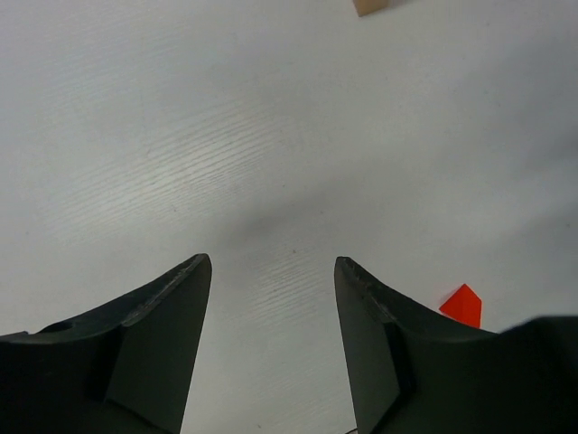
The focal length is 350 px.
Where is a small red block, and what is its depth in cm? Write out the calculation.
Position in the image: (462, 306)
Edges: (451, 295), (480, 324)
Size in pixels = √((480 − 451)² + (324 − 295)²) = 41 px
Actual size ≈ 3.8 cm
Distance = focal length × actual size ÷ size in pixels = 350 × 3.8 ÷ 41 = 32.4 cm
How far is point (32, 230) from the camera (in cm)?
26.8
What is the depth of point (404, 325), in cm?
7.5
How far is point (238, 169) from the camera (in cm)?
28.3
